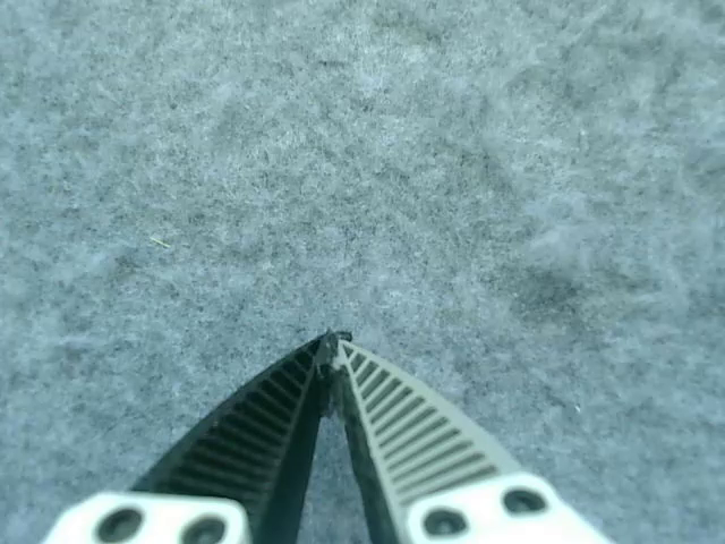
The spot at pixel (408, 198) sits 14.2cm from the camera.
Between the spot at pixel (99, 126) and the spot at pixel (291, 48), the distance is 6.1cm.
From the lens, the spot at pixel (201, 84) is about 14.9cm away.
The picture puts the spot at pixel (291, 48) at a depth of 14.9cm.
The camera sees the spot at pixel (704, 376) at a depth of 13.3cm.
The camera depth at the spot at pixel (99, 126) is 15.0cm.
